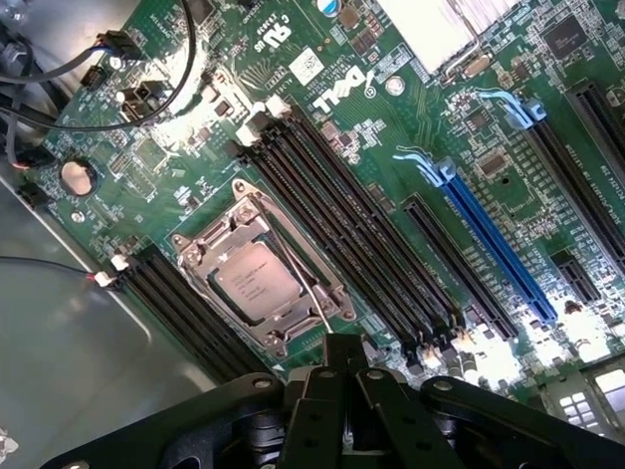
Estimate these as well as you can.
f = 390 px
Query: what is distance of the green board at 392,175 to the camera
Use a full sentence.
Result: Relative to the camera, the green board at 392,175 sits at a depth of 193 millimeters.
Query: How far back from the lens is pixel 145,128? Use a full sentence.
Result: From the viewpoint of this photo, pixel 145,128 is 215 millimeters away.
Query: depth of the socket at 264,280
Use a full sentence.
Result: The depth of the socket at 264,280 is 224 millimeters.
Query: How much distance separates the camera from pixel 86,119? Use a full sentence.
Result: The depth of pixel 86,119 is 221 millimeters.
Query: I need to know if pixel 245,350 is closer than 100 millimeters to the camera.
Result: No.
